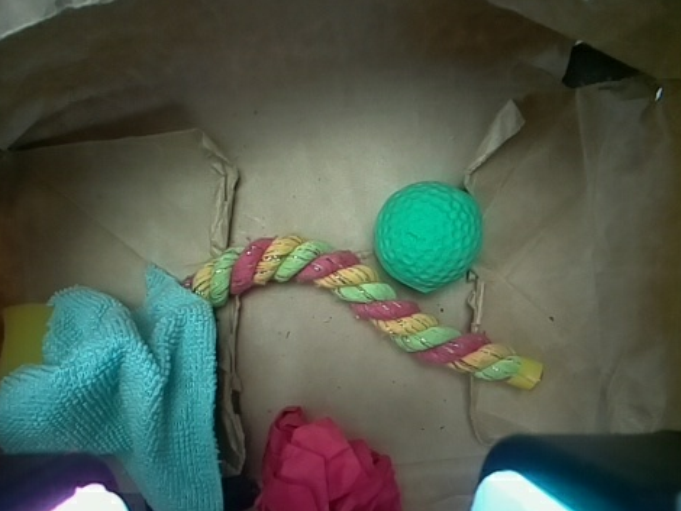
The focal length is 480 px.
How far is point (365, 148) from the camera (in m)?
0.203
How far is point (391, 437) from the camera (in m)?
0.207
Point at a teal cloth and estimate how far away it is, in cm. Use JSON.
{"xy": [128, 385], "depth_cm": 14.6}
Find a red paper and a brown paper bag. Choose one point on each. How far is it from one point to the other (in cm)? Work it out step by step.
Red paper: at (331, 503), depth ≈ 18.0 cm
Brown paper bag: at (338, 90), depth ≈ 19.5 cm
Difference across the image ≈ 16.4 cm
Depth difference = 19.5 − 18.0 = 1.5 cm
Distance = √(difference across the image² + depth difference²) = √(16.4² + 1.5²) = 16.5 cm
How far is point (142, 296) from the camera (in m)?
0.201
